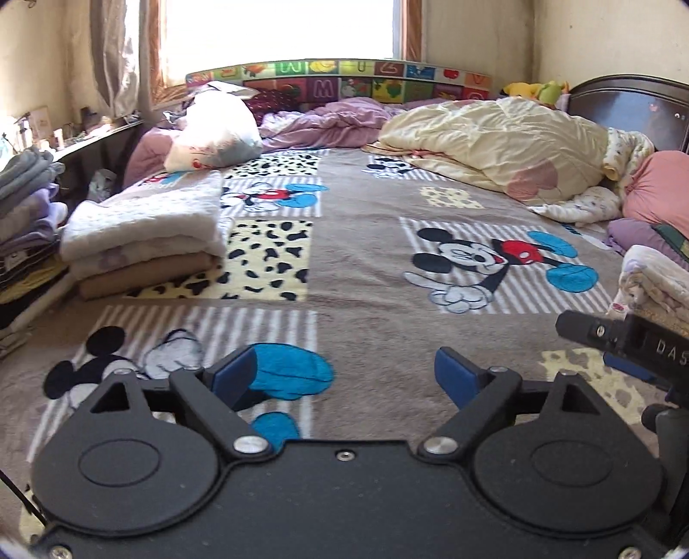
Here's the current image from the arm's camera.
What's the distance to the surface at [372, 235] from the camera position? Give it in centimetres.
59 centimetres
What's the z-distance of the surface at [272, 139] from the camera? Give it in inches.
47 inches
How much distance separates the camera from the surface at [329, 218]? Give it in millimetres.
648 millimetres
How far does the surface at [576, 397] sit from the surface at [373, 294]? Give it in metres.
0.37 metres
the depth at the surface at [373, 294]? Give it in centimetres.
44 centimetres
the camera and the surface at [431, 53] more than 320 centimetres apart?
Nope
